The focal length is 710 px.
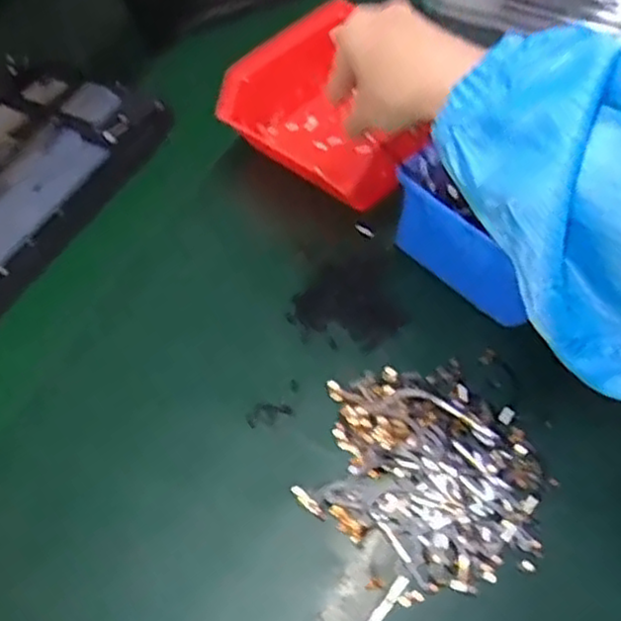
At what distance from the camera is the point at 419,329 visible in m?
0.46

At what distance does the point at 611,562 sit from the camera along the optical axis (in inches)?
14.47

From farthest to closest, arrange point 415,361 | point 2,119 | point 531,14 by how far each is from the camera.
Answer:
1. point 531,14
2. point 2,119
3. point 415,361

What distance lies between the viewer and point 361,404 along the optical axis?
1.363ft

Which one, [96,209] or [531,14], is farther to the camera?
[531,14]

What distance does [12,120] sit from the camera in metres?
0.56

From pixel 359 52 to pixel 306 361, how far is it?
17.7 cm

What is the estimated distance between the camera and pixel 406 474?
390 millimetres

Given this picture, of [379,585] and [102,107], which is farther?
[102,107]

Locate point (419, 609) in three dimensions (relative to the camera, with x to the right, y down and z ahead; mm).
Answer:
(56, 152, 347)

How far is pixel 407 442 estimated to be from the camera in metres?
0.40

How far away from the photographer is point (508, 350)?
1.456 feet

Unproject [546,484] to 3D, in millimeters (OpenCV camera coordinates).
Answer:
(130, 96, 390)

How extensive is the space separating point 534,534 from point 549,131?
0.658ft

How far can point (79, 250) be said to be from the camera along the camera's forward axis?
47.8 centimetres

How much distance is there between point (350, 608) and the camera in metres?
0.35

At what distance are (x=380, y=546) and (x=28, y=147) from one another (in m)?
0.39

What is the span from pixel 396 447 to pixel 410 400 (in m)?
0.03

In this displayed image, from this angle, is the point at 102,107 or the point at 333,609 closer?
the point at 333,609

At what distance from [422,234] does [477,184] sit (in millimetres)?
114

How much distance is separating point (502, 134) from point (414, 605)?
0.754 feet

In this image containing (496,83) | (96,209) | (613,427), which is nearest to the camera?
(496,83)

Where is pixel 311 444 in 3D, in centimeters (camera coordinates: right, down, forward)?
(0.1, 7.7, 40.0)
